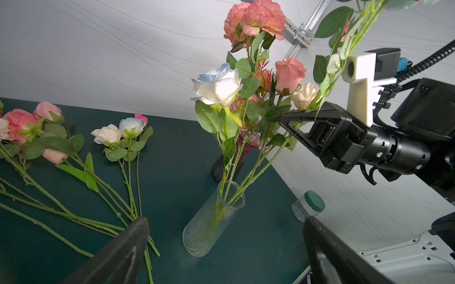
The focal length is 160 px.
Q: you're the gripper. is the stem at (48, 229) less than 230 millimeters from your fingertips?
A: Nope.
